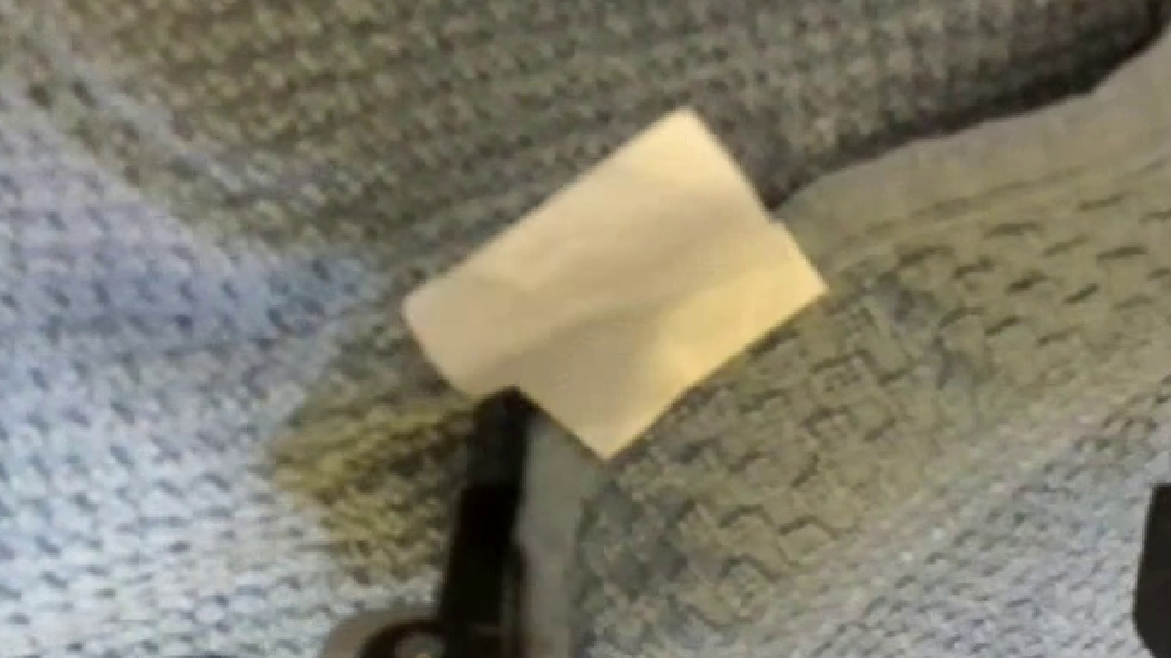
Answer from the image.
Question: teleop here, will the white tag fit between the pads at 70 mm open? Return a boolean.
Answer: true

